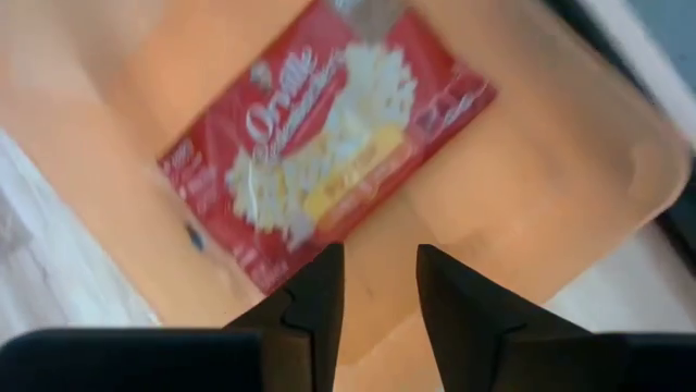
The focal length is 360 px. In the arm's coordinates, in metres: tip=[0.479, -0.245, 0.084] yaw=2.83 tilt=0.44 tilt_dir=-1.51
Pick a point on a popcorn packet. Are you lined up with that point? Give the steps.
Popcorn packet: pixel (326, 152)
Going straight down, the gripper lands at: (394, 240)
Offset right in the image: about -0.035 m
Offset up in the image: about 0.047 m
Image right, in the arm's axes = (cos(yaw), sin(yaw)) = (cos(2.83), sin(2.83)) = (-0.952, 0.307)
Image up, in the arm's axes = (-sin(yaw), cos(yaw)) = (-0.307, -0.952)
Move = offset right * image right + offset up * image up = -0.035 * (-0.952, 0.307) + 0.047 * (-0.307, -0.952) = (0.019, -0.055) m
Target = tip + move = (0.479, -0.245) + (0.019, -0.055) = (0.498, -0.300) m
Length of the move = sqrt(0.019^2 + (-0.055)^2) = 0.058 m
Lined up (within 0.02 m)? 0.058 >= 0.02, so no
